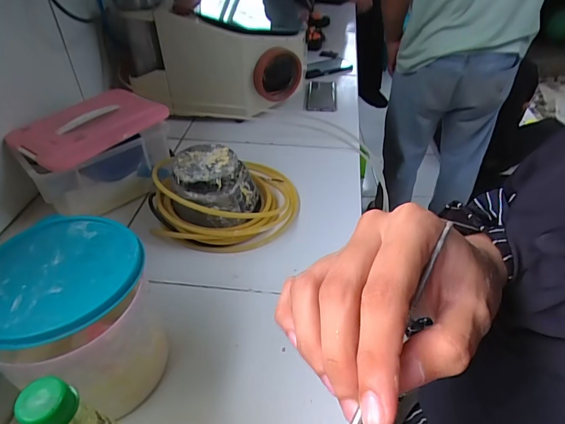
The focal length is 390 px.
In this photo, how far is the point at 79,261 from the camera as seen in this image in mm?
411

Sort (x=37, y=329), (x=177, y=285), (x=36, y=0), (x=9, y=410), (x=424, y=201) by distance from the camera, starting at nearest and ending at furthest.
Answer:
(x=37, y=329) → (x=9, y=410) → (x=177, y=285) → (x=36, y=0) → (x=424, y=201)

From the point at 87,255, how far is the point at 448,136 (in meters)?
1.348

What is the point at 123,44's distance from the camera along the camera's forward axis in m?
0.885

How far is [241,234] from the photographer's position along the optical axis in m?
0.608

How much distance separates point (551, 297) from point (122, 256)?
0.371 meters

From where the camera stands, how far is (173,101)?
87.0 centimetres

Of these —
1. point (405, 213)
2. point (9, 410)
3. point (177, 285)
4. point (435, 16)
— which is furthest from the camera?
point (435, 16)

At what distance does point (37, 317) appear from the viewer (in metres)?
0.353

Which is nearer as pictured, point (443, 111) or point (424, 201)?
point (443, 111)

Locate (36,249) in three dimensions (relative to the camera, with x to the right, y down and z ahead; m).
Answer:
(-0.265, 0.040, 0.426)

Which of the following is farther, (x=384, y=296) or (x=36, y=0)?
(x=36, y=0)

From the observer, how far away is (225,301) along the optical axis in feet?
1.844

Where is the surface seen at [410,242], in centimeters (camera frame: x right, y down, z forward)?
(5.3, 1.3, 16.2)

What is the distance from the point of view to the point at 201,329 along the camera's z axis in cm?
51.9

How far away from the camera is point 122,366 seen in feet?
1.272

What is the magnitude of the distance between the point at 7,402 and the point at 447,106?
4.526 feet

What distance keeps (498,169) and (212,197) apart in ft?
6.706

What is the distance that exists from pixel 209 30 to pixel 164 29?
0.299 ft

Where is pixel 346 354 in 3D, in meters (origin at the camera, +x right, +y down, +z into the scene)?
(0.024, 0.053, 0.148)

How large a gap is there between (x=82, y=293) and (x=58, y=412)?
153mm

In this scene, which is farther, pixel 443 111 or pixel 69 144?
pixel 443 111

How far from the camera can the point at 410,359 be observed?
0.147 meters
